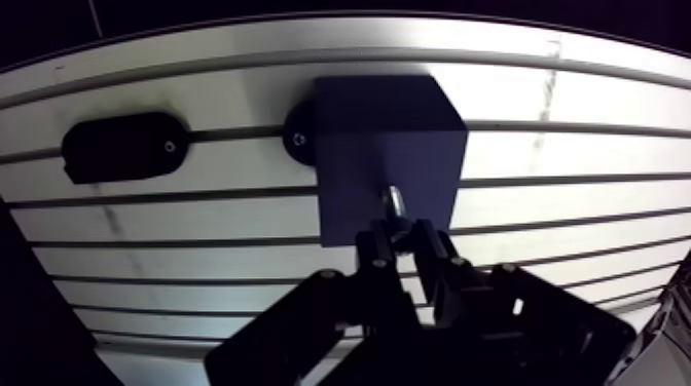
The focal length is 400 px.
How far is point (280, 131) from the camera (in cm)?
26.3
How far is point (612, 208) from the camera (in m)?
0.31
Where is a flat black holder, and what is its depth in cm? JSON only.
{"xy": [123, 145], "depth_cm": 24.3}
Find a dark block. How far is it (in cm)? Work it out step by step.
Position in the image: (386, 123)
Endpoints: (314, 164), (466, 143)
Size in the image = sqrt((466 - 314)^2 + (164 - 143)^2) = 153 px
Real size: about 7.6 cm
Depth = focal length * real size / size in the image = 400 * 7.6 / 153 = 19.9 cm
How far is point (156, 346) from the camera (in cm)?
42.1
